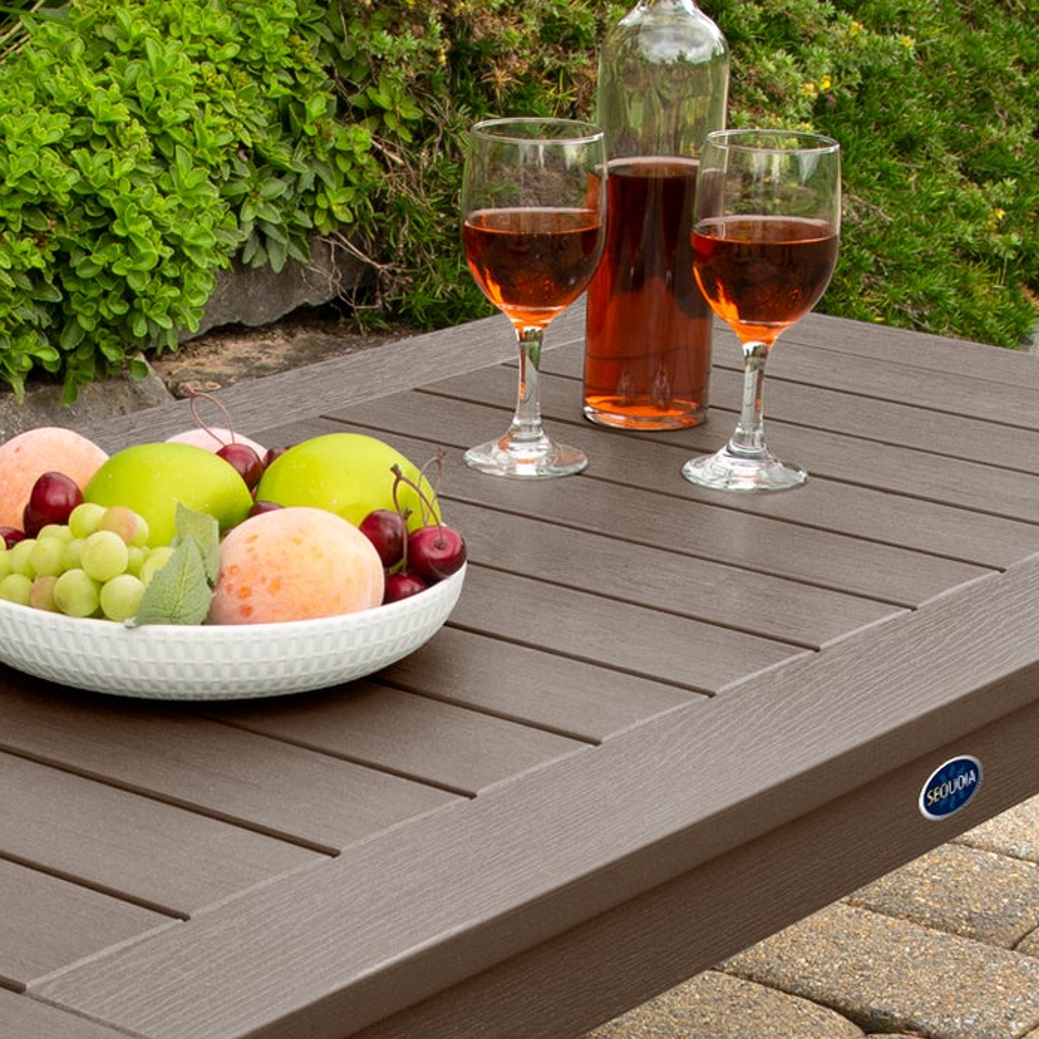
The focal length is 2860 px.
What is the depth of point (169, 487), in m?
2.049
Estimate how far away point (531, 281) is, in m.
2.338
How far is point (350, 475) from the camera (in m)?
2.078
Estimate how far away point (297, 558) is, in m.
1.957
